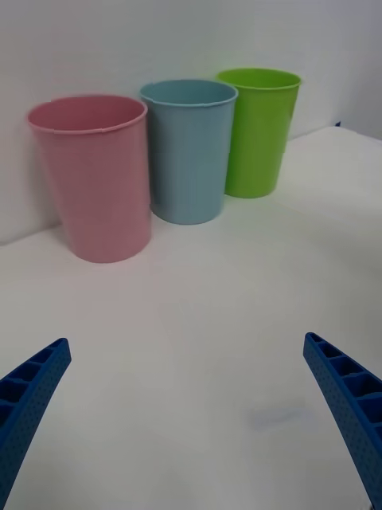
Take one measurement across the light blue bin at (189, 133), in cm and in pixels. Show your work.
Physical size: about 26.7 cm
Edge pixels: (189, 80), (189, 224)
Size in pixels = 224 - 80 = 144 px
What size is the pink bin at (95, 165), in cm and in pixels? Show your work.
Physical size: about 26.5 cm
Edge pixels: (86, 95), (92, 260)
Size in pixels = sqrt((92 - 86)^2 + (260 - 95)^2) = 165 px
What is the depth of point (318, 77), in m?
0.84
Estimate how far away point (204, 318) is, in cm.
44.0
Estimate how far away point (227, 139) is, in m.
0.54
